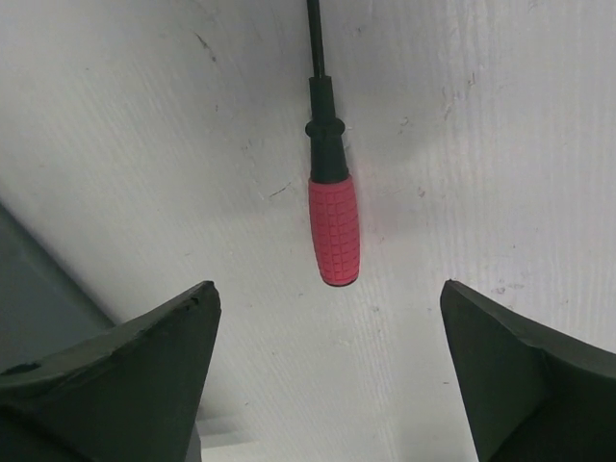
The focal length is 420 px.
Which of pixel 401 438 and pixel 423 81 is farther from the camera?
pixel 401 438

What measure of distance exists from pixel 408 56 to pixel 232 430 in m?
0.29

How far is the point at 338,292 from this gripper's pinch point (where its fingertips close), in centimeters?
8.5

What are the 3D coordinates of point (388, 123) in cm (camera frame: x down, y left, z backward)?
(-4.5, -3.4, -17.5)

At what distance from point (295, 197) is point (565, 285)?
15.3cm

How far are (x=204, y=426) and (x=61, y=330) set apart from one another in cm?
15.0

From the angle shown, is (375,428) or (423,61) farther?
(375,428)

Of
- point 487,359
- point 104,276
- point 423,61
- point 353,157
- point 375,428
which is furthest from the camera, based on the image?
point 375,428

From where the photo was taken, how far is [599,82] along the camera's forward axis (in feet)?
0.51

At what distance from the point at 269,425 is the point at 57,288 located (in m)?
0.18

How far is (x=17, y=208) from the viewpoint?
8.55 inches

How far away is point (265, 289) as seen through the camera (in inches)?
9.27

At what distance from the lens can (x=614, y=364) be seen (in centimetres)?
7.0

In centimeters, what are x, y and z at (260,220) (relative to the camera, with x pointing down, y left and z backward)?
(-0.5, 2.3, -20.9)

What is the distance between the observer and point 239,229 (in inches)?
8.42

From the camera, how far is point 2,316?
0.20m

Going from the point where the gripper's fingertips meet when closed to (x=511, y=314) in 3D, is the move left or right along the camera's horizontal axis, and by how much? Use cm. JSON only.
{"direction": "right", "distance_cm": 4.3}

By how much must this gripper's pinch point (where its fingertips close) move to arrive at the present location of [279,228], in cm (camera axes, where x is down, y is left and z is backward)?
(-2.0, 2.2, -6.2)

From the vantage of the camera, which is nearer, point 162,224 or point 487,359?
point 487,359

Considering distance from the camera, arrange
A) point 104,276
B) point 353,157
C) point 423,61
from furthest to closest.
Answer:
point 104,276
point 353,157
point 423,61

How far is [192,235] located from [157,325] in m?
0.12

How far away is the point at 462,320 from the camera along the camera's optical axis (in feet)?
0.39

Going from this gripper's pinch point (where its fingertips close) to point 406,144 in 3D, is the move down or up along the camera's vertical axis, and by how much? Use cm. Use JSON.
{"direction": "up", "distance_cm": 5.7}

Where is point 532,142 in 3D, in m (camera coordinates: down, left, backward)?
(-0.038, -0.097, -0.173)

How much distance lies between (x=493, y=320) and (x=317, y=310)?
15.2cm

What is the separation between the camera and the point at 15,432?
0.06 m

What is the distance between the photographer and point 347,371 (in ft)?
0.89
